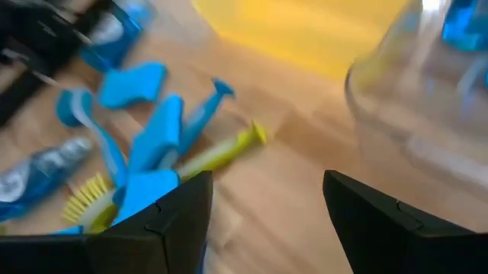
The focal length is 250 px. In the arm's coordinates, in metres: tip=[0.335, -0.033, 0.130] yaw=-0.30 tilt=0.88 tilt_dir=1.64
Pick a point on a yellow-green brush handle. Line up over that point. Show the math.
Yellow-green brush handle: at (219, 155)
Going straight down, the gripper lands at: (321, 217)
Offset right in the image: about -0.101 m
Offset up in the image: about 0.068 m
Image right, in the arm's axes = (cos(yaw), sin(yaw)) = (cos(-0.30), sin(-0.30)) = (0.955, -0.296)
Image up, in the arm's axes = (-sin(yaw), cos(yaw)) = (0.296, 0.955)
Move = offset right * image right + offset up * image up = -0.101 * (0.955, -0.296) + 0.068 * (0.296, 0.955) = (-0.076, 0.095) m
New position = tip + move = (0.335, -0.033) + (-0.076, 0.095) = (0.259, 0.062) m
Length of the move = sqrt((-0.076)^2 + 0.095^2) = 0.122 m
Lined up before the move (within 0.02 m)? 0.122 >= 0.02, so no
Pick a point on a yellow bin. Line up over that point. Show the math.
Yellow bin: at (314, 33)
Going straight down, the gripper lands at: (321, 217)
Offset right in the image: about 0.018 m, after correcting for the viewing angle (in raw pixels, the point is left of the landing spot)
Offset up in the image: about 0.223 m
Image right, in the arm's axes = (cos(yaw), sin(yaw)) = (cos(-0.30), sin(-0.30)) = (0.955, -0.296)
Image up, in the arm's axes = (-sin(yaw), cos(yaw)) = (0.296, 0.955)
Move = offset right * image right + offset up * image up = 0.018 * (0.955, -0.296) + 0.223 * (0.296, 0.955) = (0.083, 0.208) m
New position = tip + move = (0.335, -0.033) + (0.083, 0.208) = (0.418, 0.175) m
Length of the move = sqrt(0.083^2 + 0.208^2) = 0.224 m
Lined up before the move (within 0.02 m)? 0.224 >= 0.02, so no
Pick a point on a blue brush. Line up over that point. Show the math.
Blue brush: at (130, 87)
Going straight down, the gripper lands at: (321, 217)
Offset right in the image: about -0.253 m
Offset up in the image: about 0.194 m
Image right, in the arm's axes = (cos(yaw), sin(yaw)) = (cos(-0.30), sin(-0.30)) = (0.955, -0.296)
Image up, in the arm's axes = (-sin(yaw), cos(yaw)) = (0.296, 0.955)
Move = offset right * image right + offset up * image up = -0.253 * (0.955, -0.296) + 0.194 * (0.296, 0.955) = (-0.184, 0.260) m
New position = tip + move = (0.335, -0.033) + (-0.184, 0.260) = (0.151, 0.227) m
Length of the move = sqrt((-0.184)^2 + 0.260^2) = 0.319 m
Lined up before the move (within 0.02 m)? 0.319 >= 0.02, so no
